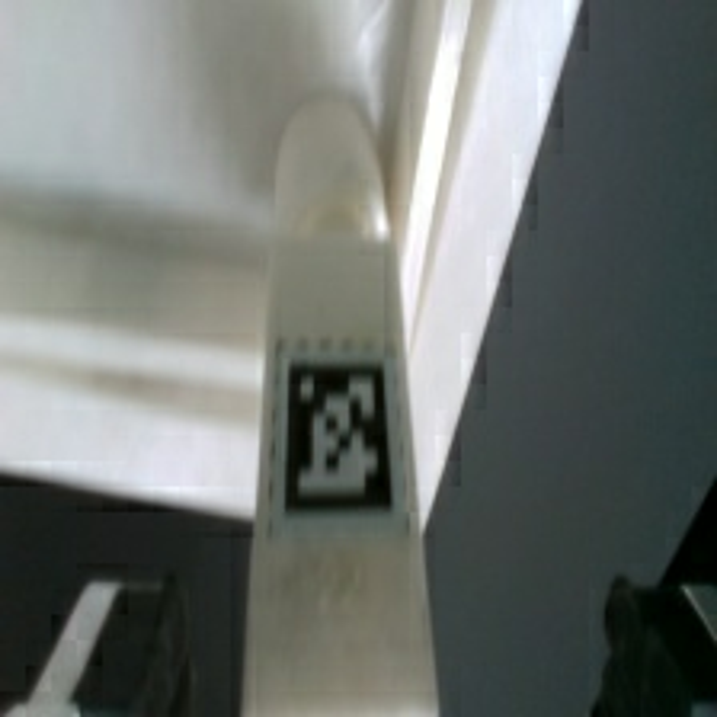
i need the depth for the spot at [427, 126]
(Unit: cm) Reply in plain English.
The spot at [427, 126] sits 13.0 cm from the camera.

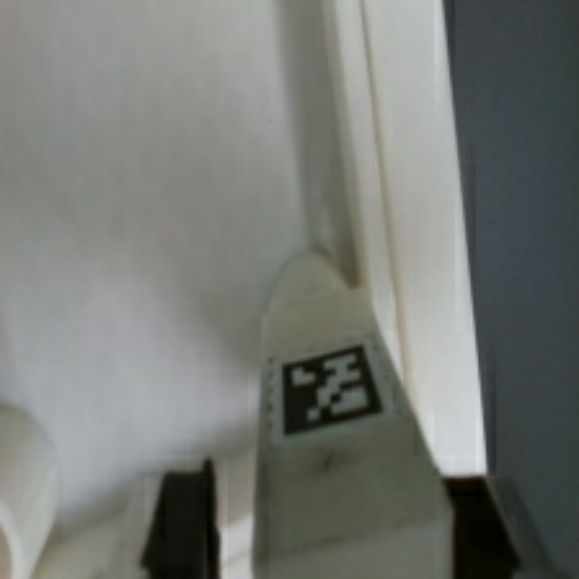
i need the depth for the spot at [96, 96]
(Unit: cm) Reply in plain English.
The spot at [96, 96] sits 13.4 cm from the camera.

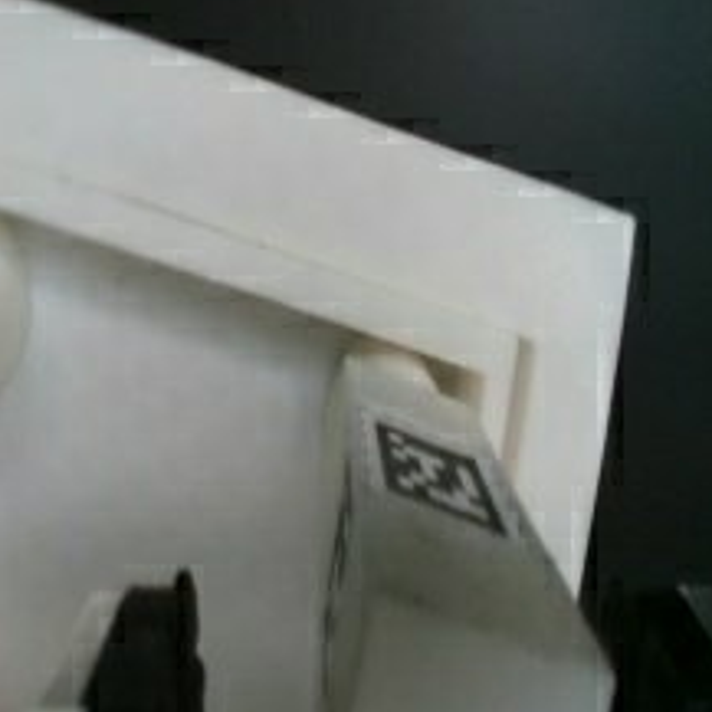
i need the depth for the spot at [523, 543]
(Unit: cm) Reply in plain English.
The spot at [523, 543] sits 8.0 cm from the camera.

